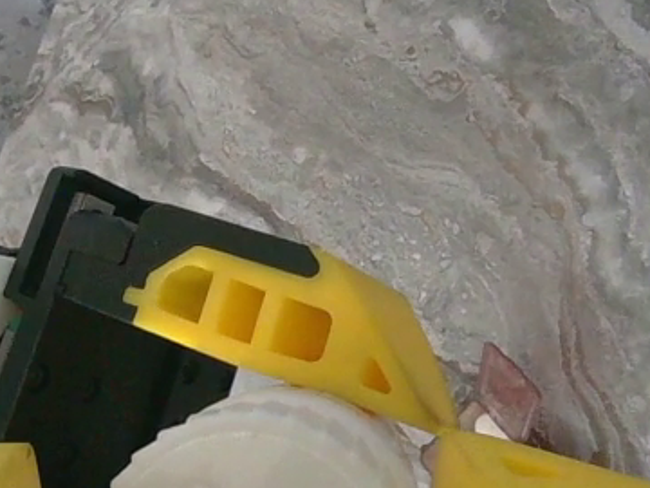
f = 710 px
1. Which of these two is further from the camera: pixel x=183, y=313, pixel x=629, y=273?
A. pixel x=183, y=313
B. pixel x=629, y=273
B
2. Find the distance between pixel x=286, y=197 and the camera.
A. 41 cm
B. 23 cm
A
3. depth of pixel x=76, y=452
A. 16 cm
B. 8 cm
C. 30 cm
A
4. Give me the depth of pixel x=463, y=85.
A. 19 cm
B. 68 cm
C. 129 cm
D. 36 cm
D
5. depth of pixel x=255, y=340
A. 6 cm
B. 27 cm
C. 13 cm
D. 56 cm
C
